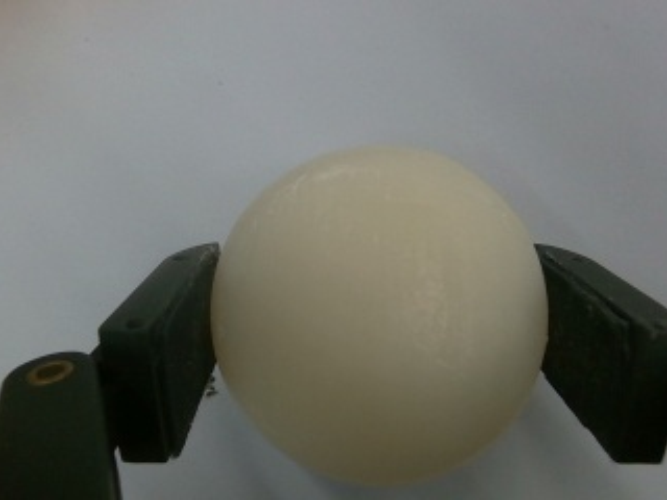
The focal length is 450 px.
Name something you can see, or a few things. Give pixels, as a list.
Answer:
- cream ball (376, 313)

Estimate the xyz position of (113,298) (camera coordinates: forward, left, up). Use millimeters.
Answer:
(122, 59, -13)

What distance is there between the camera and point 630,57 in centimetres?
11.5

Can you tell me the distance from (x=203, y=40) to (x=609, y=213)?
0.12 metres

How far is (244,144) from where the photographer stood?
12.3 cm

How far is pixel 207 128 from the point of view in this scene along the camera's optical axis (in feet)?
0.41

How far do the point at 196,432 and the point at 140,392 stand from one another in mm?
56

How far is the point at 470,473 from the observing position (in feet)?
0.36

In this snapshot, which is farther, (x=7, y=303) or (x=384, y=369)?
(x=7, y=303)

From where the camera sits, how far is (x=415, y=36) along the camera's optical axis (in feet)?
0.40

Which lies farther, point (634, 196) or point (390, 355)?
point (634, 196)

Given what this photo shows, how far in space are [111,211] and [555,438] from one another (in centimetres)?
12.8

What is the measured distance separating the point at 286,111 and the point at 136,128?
43 millimetres

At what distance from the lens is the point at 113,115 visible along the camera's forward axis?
0.13 meters

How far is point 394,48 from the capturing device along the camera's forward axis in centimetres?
12.2

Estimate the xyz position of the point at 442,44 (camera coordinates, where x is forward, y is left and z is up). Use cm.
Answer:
(12.0, -2.9, 5.5)

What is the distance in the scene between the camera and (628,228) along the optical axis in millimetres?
111

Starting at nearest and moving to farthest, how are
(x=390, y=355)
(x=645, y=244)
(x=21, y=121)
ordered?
1. (x=390, y=355)
2. (x=645, y=244)
3. (x=21, y=121)
